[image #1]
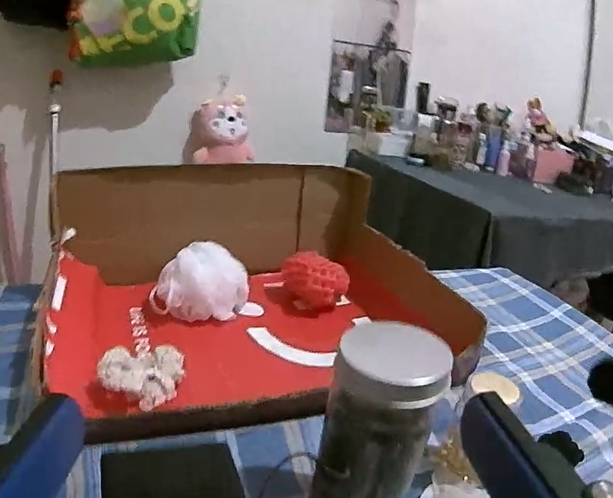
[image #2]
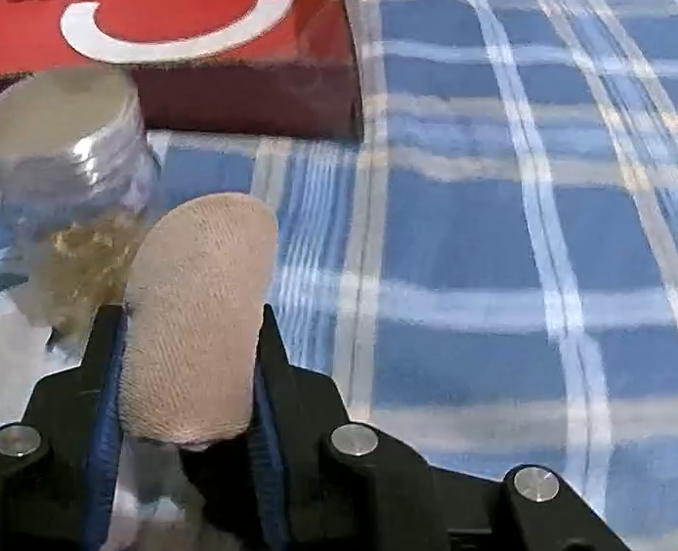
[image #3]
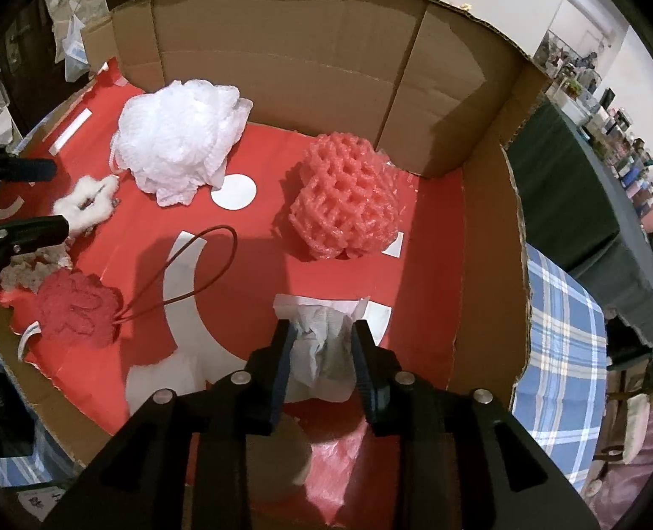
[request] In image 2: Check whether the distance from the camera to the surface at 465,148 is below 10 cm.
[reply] No
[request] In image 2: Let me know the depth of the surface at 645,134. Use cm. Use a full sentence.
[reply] From where the picture was taken, the surface at 645,134 is about 24.3 cm away.
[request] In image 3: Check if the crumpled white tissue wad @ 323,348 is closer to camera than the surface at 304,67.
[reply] Yes
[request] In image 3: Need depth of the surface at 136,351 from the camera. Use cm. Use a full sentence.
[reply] The range from the camera to the surface at 136,351 is 11.3 cm.
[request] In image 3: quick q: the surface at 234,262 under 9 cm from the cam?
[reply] No
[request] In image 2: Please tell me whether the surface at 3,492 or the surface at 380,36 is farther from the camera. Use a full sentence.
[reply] Of the surface at 3,492 and the surface at 380,36, the camera is farther from the surface at 380,36.
